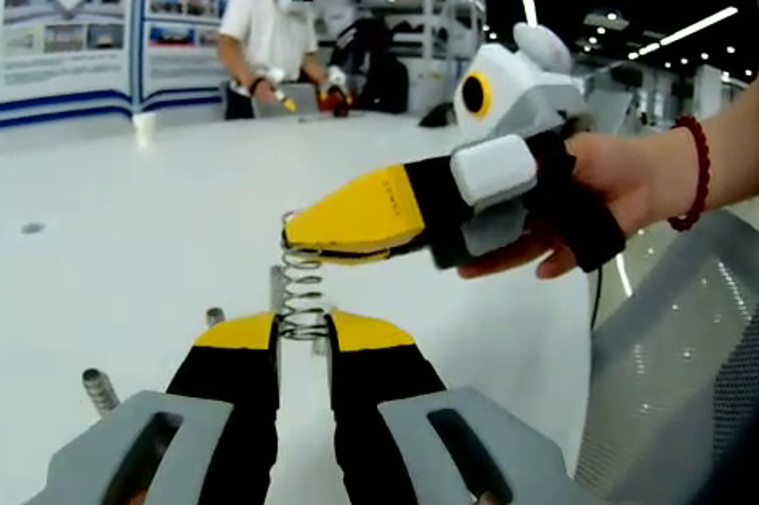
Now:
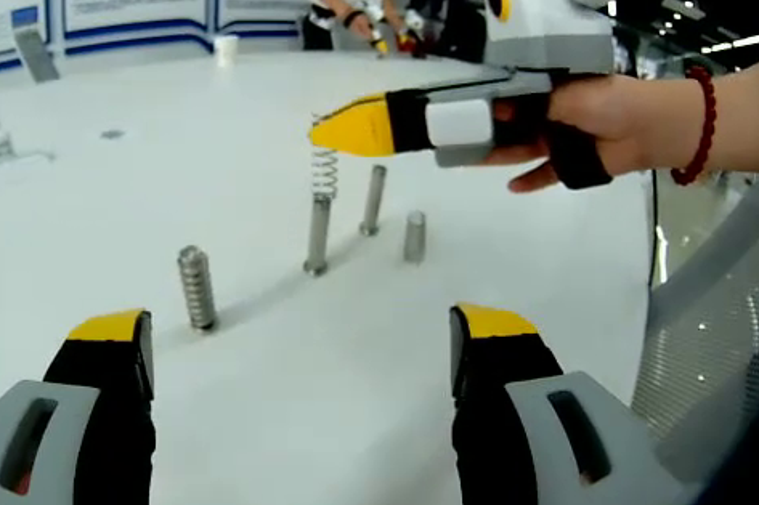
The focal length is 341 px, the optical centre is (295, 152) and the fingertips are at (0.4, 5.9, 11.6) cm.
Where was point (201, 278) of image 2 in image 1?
[106, 395]
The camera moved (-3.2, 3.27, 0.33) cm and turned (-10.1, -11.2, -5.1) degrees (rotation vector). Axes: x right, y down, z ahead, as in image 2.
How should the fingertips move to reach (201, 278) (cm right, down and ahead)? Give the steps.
In image 1: (106, 395)
Lens distortion: too large to triangulate
Estimated depth ≈ 15.9 cm
Right of the camera ≈ -4.7 cm
Down from the camera ≈ 6.4 cm
From the fingertips = (right, down, depth) - fingertips = (-4.7, 6.4, 15.9) - (0.4, 5.9, 11.6) = (-5.1, 0.5, 4.3) cm
Is that point where the fingertips would close? no
